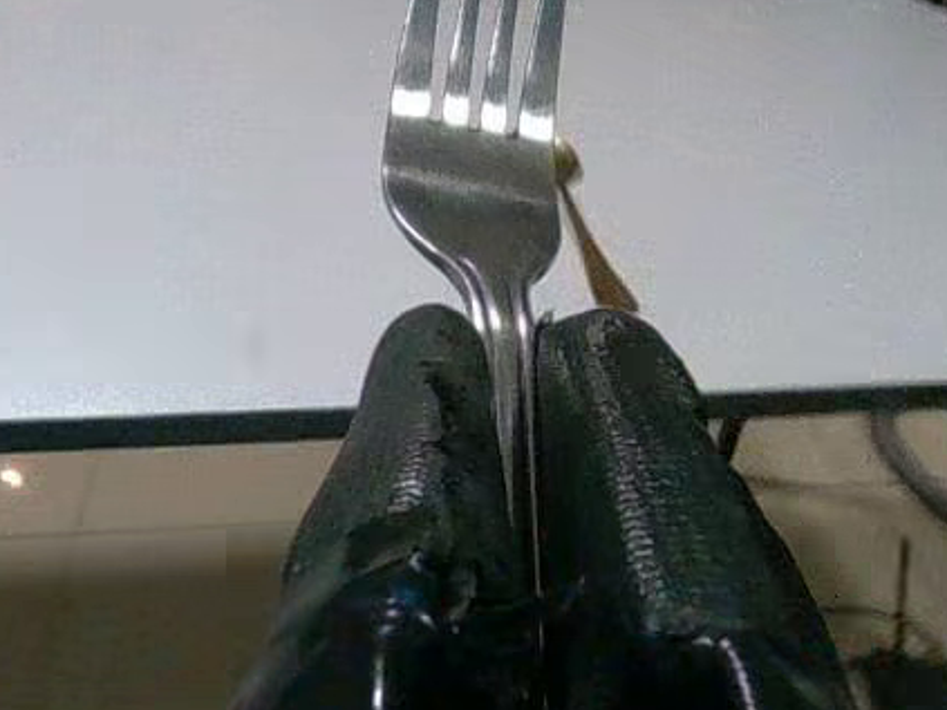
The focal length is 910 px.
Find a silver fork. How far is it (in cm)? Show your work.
Pixel: (469, 157)
Edges: (398, 224), (557, 231)
Size in the image = √((557 - 398)² + (231 - 224)²) = 159 px
Actual size ≈ 2.1 cm
Distance from the camera = focal length · actual size / size in the image = 910 · 2.1 / 159 = 12.0 cm
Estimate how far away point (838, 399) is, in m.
0.362
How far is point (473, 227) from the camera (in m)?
0.115
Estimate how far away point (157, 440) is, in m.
0.326
